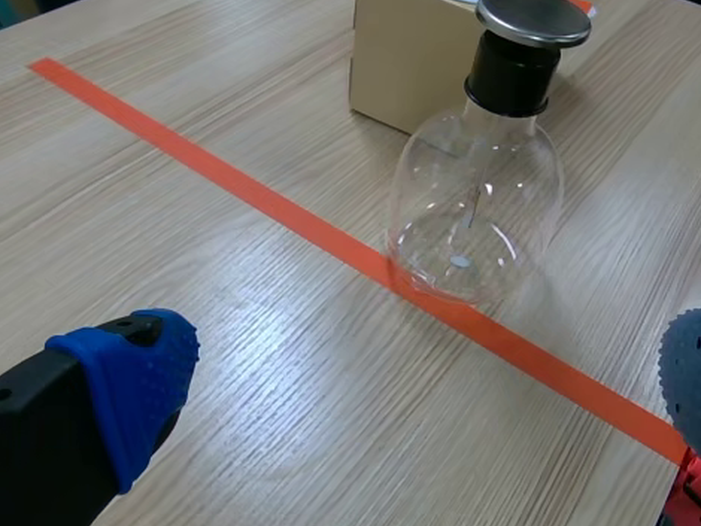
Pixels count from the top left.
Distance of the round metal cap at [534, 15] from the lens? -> Roughly 24.7 cm from the viewpoint.
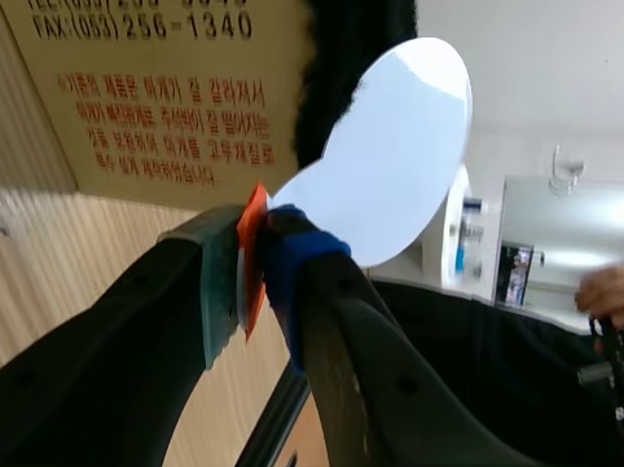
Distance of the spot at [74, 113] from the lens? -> Roughly 16.0 cm from the viewpoint.
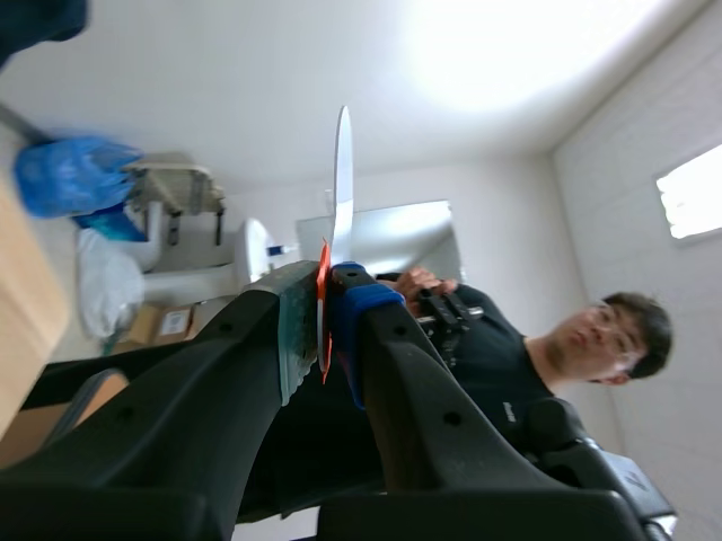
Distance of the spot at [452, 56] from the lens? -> Roughly 150.2 cm from the viewpoint.
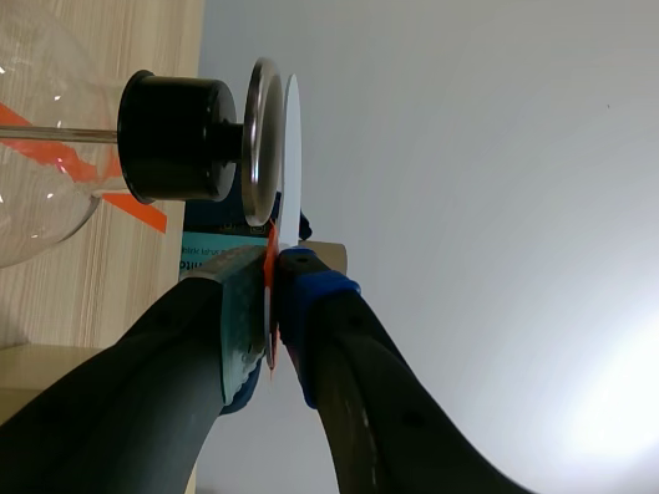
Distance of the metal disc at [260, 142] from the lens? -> Roughly 13.7 cm from the viewpoint.
